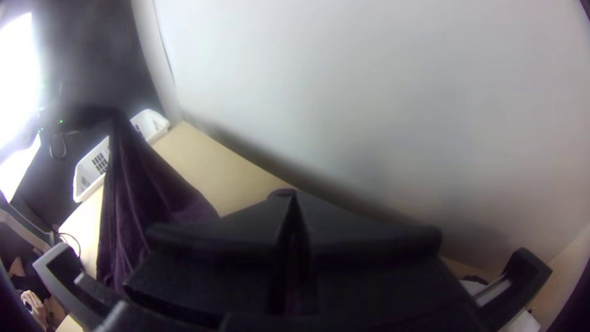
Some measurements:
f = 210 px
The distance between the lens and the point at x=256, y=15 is seventeen inches.
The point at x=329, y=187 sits twenty-five inches from the camera.
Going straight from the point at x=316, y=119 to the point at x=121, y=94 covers sixty-one inches.
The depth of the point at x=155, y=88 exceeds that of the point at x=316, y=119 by thirty-five inches.
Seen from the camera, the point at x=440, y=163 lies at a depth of fourteen inches.
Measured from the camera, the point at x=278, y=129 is twenty-five inches away.
